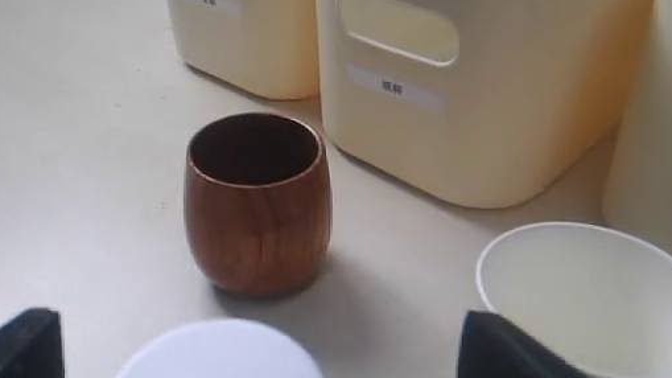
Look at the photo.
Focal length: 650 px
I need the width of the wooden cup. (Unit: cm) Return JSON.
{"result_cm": 6.9}
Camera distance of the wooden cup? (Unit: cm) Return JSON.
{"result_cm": 30.1}
